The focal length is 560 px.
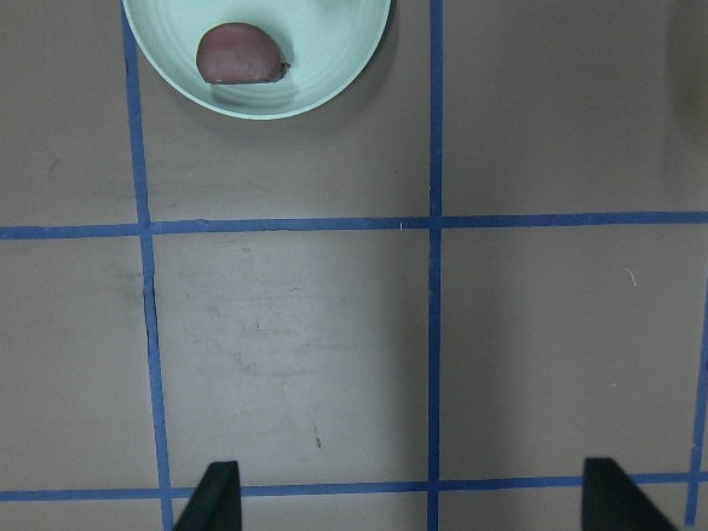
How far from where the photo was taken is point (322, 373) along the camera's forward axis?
49.0 centimetres

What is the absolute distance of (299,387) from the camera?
1.615 ft

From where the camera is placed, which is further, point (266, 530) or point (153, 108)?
point (266, 530)

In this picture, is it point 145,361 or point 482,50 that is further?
point 145,361

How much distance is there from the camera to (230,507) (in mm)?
136

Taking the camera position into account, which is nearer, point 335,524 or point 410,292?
point 410,292

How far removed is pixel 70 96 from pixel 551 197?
15.75 inches

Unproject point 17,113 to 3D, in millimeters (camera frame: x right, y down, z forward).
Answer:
(-270, -123, 455)

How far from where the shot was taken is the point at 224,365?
489mm

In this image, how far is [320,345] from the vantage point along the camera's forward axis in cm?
48.6

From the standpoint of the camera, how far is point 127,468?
0.50m

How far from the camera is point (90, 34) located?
445 mm

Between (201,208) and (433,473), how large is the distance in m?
0.31

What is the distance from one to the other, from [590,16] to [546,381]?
1.006 ft

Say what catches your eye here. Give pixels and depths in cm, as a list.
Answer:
- brown bun [242,52]: 40.8 cm

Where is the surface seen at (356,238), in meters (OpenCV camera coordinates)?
(0.002, -0.022, 0.472)

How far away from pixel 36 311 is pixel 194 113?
0.710 feet

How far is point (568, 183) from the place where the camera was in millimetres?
465
